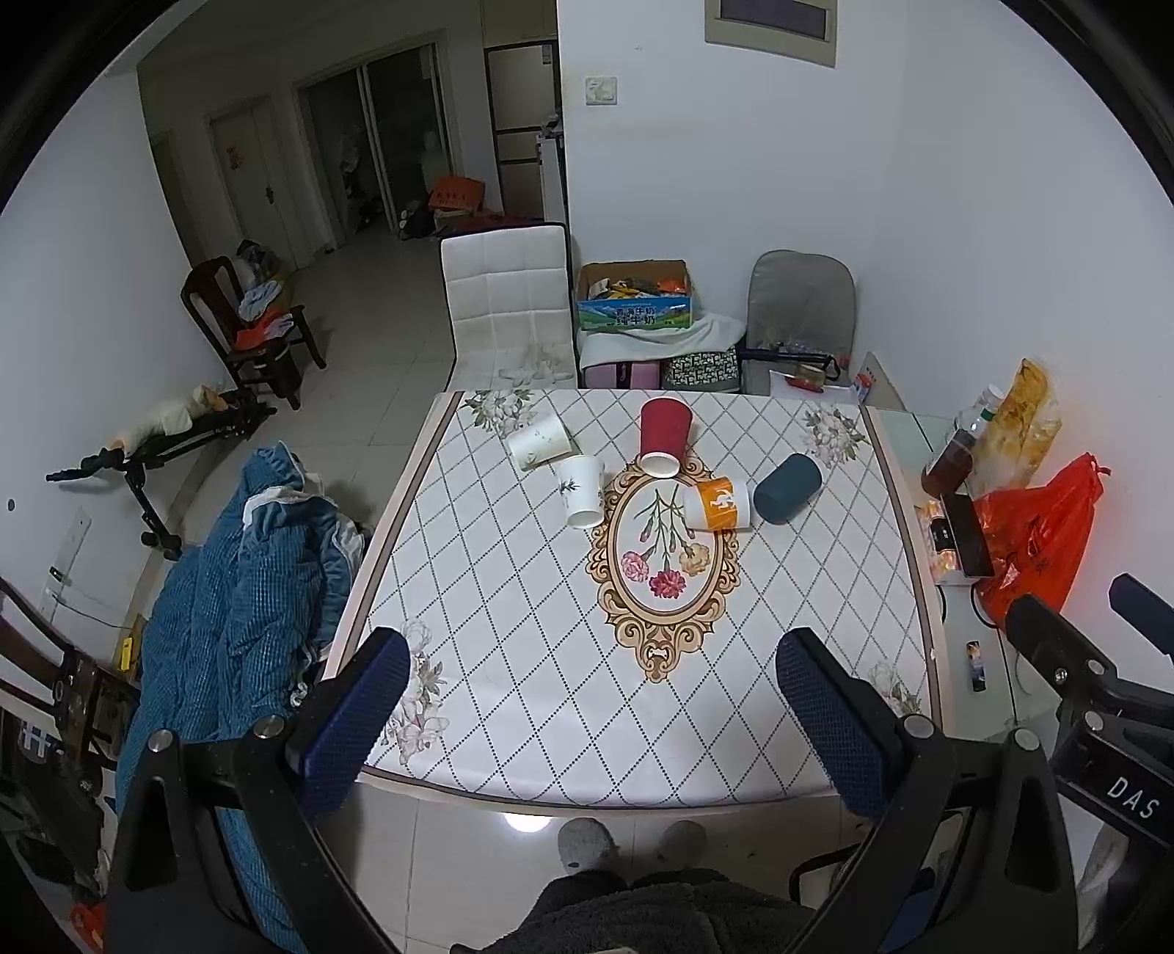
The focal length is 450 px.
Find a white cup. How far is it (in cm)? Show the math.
Pixel: (580, 475)
Endpoints: (579, 455), (580, 527)
Apparent size = √((580 - 579)² + (527 - 455)²) = 72 px
True size ≈ 10.7 cm
Distance = focal length × true size / apparent size = 450 × 10.7 / 72 = 66.9 cm
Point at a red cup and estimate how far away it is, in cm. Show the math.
Pixel: (666, 419)
Endpoints: (662, 478), (668, 397)
Apparent size = √((668 - 662)² + (478 - 397)²) = 81 px
True size ≈ 13.5 cm
Distance = focal length × true size / apparent size = 450 × 13.5 / 81 = 75.0 cm
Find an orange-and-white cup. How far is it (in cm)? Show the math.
Pixel: (715, 505)
Endpoints: (715, 479), (718, 530)
Apparent size = √((718 - 715)² + (530 - 479)²) = 51 px
True size ≈ 7.3 cm
Distance = focal length × true size / apparent size = 450 × 7.3 / 51 = 64.4 cm
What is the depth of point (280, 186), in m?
2.84
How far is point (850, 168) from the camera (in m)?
0.93
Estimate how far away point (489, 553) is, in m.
0.65
